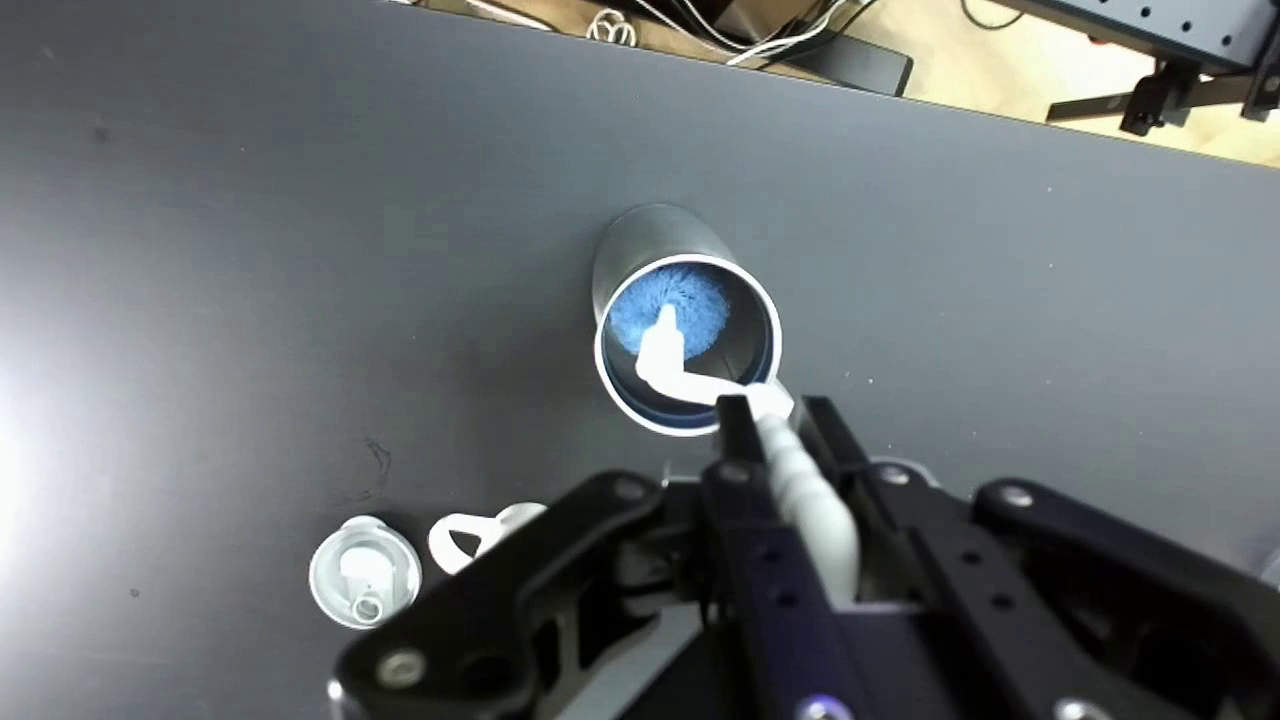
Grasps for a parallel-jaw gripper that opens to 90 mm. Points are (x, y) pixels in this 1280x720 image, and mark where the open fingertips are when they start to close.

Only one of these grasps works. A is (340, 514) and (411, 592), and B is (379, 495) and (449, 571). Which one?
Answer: A

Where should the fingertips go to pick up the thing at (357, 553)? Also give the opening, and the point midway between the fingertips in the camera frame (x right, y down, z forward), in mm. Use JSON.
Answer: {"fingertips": [[318, 535], [408, 595]], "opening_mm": 89, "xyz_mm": [-233, 168, 612]}

